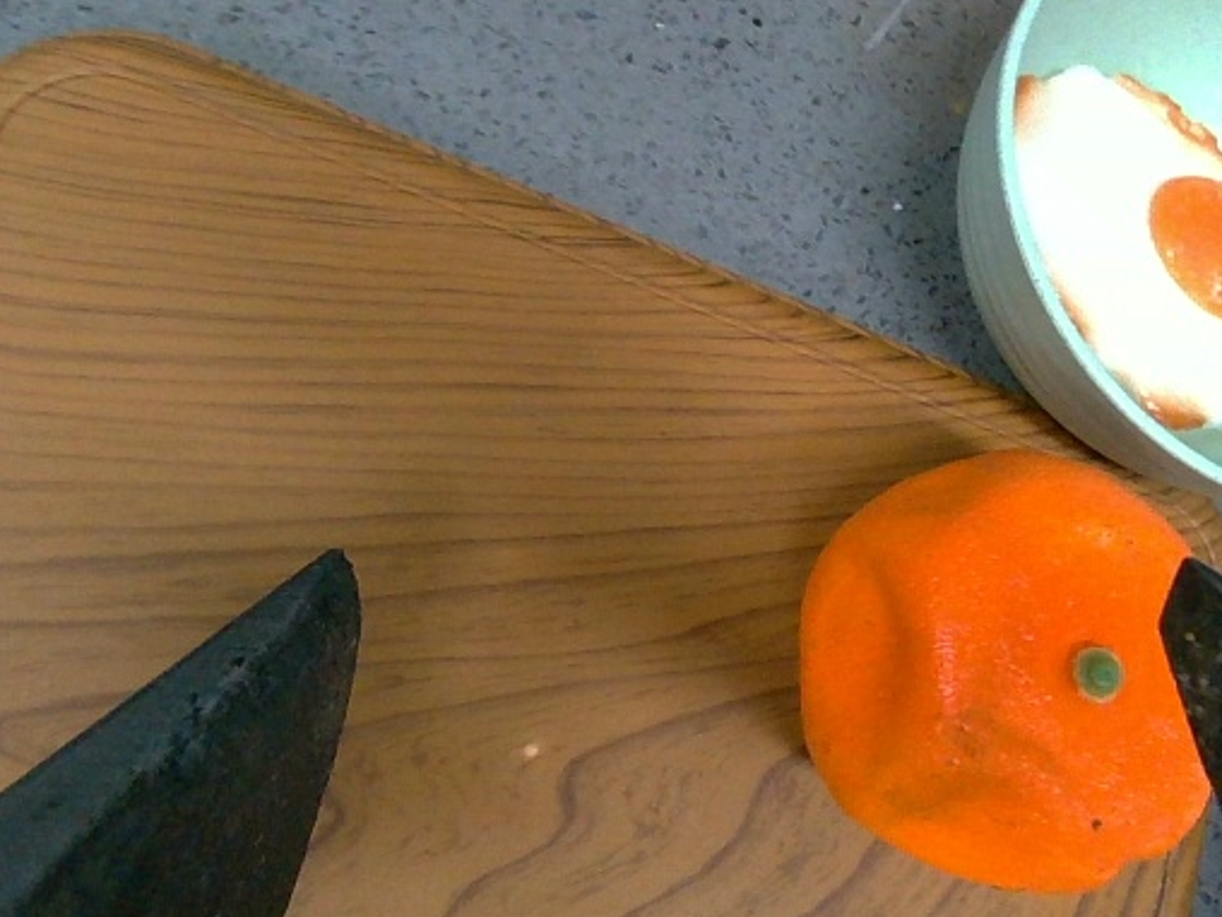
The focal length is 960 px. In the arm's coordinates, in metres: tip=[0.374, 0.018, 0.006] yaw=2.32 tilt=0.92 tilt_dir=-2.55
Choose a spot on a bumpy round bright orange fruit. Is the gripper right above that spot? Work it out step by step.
Bumpy round bright orange fruit: at (989, 667)
Going straight down, the gripper lands at: (610, 681)
Error right in the image ≈ 0.047 m
Error up in the image ≈ -0.002 m
Image right, in the arm's axes = (cos(yaw), sin(yaw)) = (cos(2.32), sin(2.32)) = (-0.681, 0.732)
Image up, in the arm's axes = (-sin(yaw), cos(yaw)) = (-0.732, -0.681)
Move = error right × image right + error up × image up = 0.047 × (-0.681, 0.732) + (-0.002) × (-0.732, -0.681) = (-0.031, 0.036) m
Target = tip + move = (0.374, 0.018) + (-0.031, 0.036) = (0.343, 0.054) m
Length of the move = √((-0.031)² + 0.036²) = 0.048 m
Lined up (within 0.02 m)? 0.048 ≥ 0.02, so no
